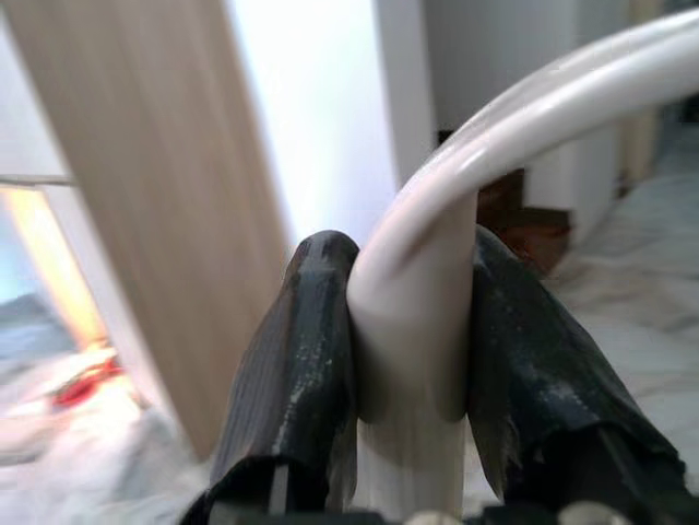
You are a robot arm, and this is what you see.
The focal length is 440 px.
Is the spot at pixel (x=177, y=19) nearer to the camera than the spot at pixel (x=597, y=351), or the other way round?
The spot at pixel (x=597, y=351)
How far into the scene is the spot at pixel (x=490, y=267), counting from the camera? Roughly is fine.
Roughly 69 millimetres
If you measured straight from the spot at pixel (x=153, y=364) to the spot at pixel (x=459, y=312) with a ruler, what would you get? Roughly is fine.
Roughly 1046 millimetres
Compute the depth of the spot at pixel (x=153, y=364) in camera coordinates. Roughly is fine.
Roughly 985 millimetres
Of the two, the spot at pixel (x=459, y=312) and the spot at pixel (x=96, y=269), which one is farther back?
The spot at pixel (x=96, y=269)
